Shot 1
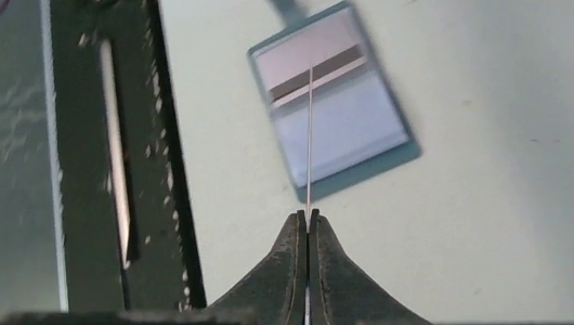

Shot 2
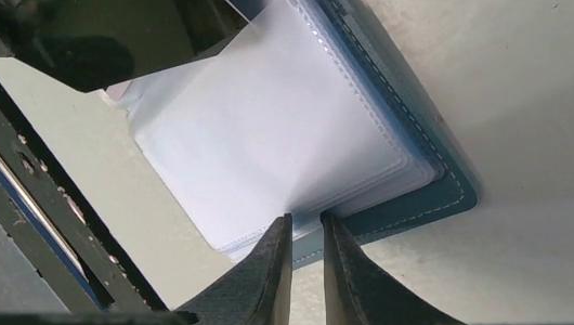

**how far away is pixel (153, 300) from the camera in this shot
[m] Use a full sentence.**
Along the camera's viewing axis, pixel (153, 300) is 0.271 meters out.

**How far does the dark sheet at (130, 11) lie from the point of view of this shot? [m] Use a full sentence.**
The range from the camera to the dark sheet at (130, 11) is 0.125 meters.

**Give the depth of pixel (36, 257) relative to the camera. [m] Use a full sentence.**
In this image, the depth of pixel (36, 257) is roughly 0.333 meters.

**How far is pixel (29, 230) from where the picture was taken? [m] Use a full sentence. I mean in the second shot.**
Relative to the camera, pixel (29, 230) sits at a depth of 0.310 meters.

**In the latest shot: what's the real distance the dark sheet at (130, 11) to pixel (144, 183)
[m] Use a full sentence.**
Going straight from the dark sheet at (130, 11) to pixel (144, 183) covers 0.101 meters.

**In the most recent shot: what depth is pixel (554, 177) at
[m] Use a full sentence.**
The depth of pixel (554, 177) is 0.105 meters.

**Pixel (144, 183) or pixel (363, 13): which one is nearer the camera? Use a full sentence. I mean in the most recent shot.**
In the depth comparison of pixel (144, 183) and pixel (363, 13), the closer one is pixel (363, 13).

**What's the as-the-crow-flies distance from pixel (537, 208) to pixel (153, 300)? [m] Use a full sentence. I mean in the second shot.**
The distance from pixel (537, 208) to pixel (153, 300) is 0.223 meters.

